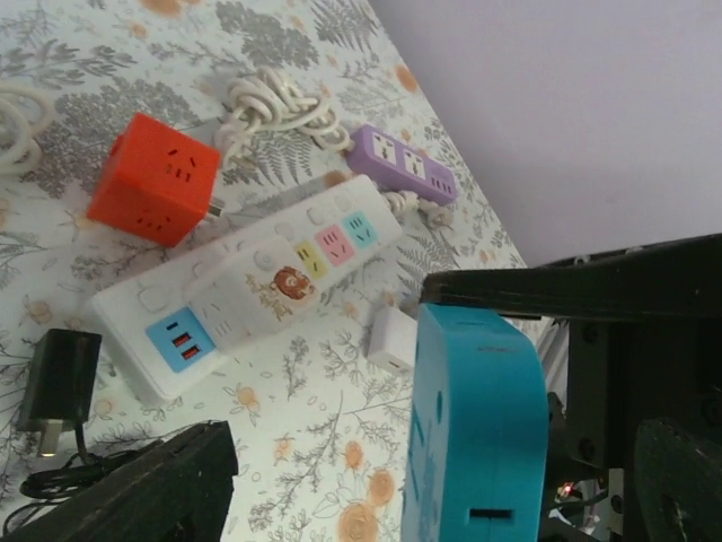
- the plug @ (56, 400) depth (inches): 10
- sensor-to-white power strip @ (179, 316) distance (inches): 12
